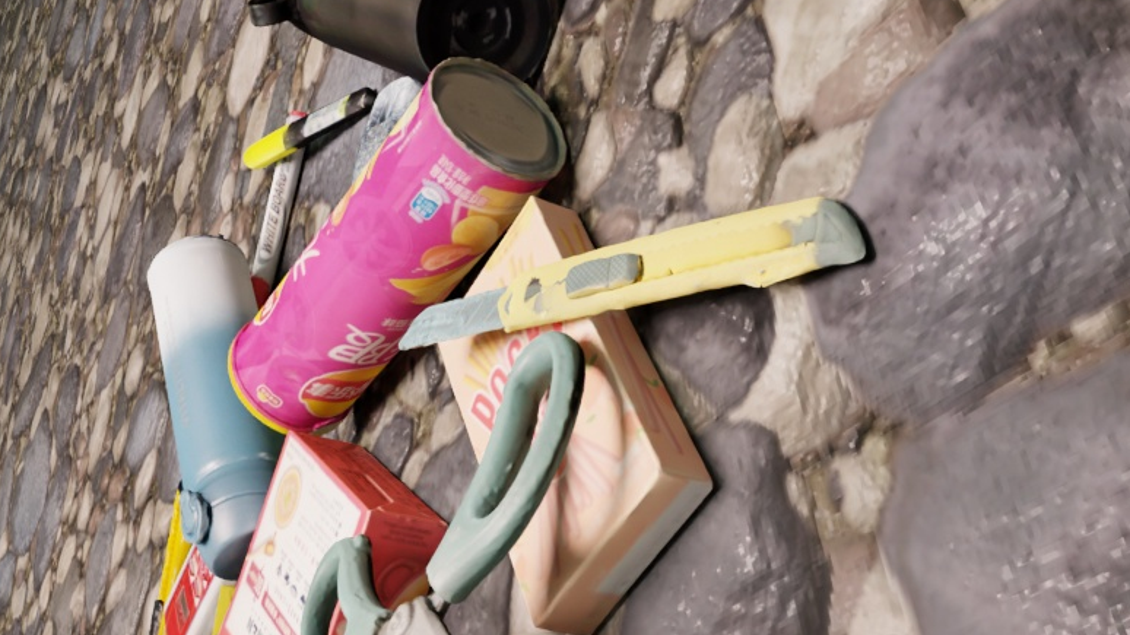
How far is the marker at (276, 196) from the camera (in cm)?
86.3
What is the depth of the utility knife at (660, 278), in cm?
48.0
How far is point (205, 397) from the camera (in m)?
0.732
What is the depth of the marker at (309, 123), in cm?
82.7
